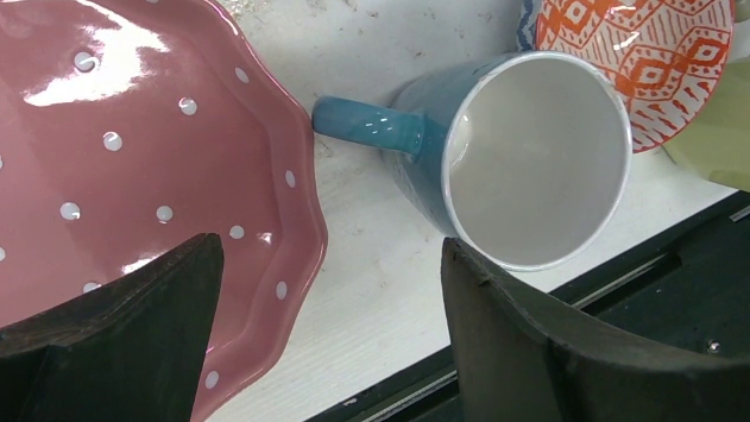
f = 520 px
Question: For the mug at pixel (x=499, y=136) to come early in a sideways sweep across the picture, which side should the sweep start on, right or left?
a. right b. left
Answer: a. right

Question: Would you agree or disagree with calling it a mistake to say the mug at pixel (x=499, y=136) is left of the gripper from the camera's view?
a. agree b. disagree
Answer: a. agree

